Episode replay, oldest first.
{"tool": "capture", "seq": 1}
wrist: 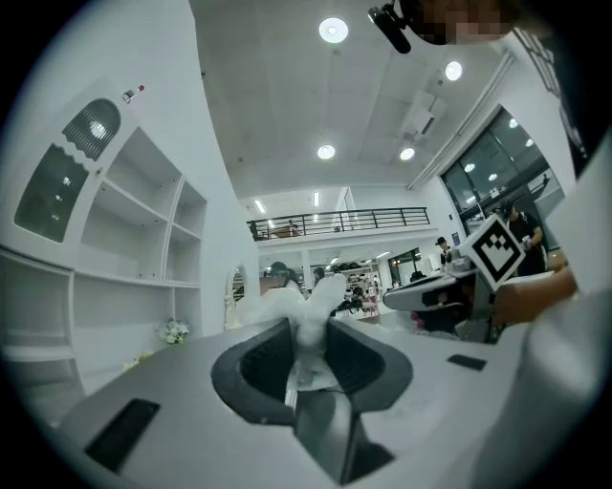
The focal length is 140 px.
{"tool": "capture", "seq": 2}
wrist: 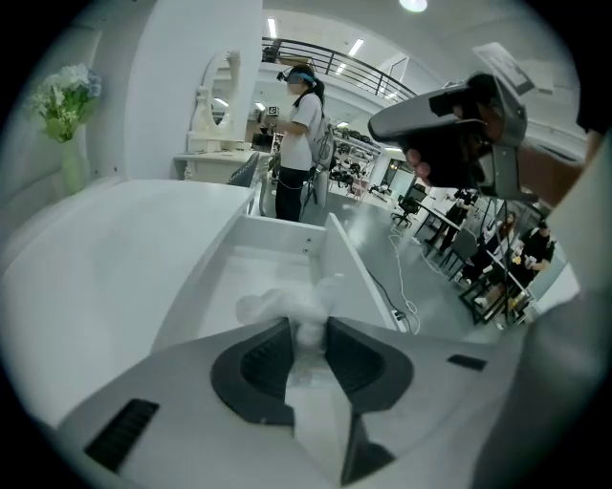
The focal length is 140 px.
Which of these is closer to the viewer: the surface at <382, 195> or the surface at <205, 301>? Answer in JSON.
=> {"value": "surface at <205, 301>"}
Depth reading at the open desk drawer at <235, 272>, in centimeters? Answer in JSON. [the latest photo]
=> {"value_cm": 26}
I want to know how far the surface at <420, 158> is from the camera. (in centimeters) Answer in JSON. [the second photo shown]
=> {"value_cm": 11}
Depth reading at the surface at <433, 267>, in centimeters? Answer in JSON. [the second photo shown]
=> {"value_cm": 187}
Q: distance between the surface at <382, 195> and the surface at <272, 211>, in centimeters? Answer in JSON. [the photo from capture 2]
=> {"value_cm": 463}
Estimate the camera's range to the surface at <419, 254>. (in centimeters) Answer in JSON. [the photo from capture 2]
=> {"value_cm": 212}
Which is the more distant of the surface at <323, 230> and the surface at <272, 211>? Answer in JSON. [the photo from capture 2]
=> {"value": "surface at <272, 211>"}
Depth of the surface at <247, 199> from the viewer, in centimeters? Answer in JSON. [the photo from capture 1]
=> {"value_cm": 559}
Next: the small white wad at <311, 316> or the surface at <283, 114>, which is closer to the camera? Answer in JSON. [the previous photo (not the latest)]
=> {"value": "small white wad at <311, 316>"}
